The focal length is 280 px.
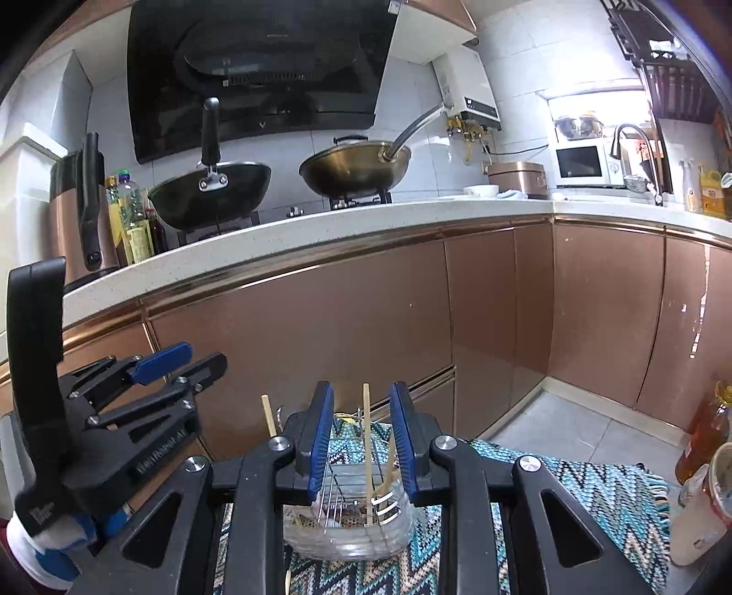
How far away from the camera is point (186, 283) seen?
1.129 feet

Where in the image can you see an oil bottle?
(705, 435)

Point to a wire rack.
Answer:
(347,521)

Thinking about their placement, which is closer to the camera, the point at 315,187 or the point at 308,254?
the point at 308,254

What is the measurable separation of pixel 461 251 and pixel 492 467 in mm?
582

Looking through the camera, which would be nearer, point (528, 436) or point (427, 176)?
point (528, 436)

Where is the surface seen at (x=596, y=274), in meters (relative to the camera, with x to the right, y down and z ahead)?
(0.802, -0.152, 0.703)

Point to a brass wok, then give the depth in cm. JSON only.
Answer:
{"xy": [357, 171], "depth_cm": 64.4}

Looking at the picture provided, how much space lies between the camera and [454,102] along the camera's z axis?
1048mm

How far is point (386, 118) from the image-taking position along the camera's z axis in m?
1.014

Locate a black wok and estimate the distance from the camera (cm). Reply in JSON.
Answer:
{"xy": [215, 192], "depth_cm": 48.5}

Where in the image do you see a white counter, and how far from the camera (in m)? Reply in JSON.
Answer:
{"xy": [320, 229], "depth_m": 0.419}

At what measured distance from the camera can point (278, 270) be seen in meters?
0.410

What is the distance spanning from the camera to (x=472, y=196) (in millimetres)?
1114

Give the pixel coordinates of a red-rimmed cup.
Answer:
(705, 508)

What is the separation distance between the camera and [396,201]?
1.122 meters

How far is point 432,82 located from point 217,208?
1.329m

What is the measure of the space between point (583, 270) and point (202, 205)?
45.12 inches

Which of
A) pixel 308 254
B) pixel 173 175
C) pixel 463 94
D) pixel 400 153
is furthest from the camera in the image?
pixel 463 94

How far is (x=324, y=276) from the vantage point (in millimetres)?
448

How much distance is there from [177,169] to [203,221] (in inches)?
15.92

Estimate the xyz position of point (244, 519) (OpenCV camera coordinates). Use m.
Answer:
(-0.027, 0.047, 0.049)

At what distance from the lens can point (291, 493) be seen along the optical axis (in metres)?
0.064
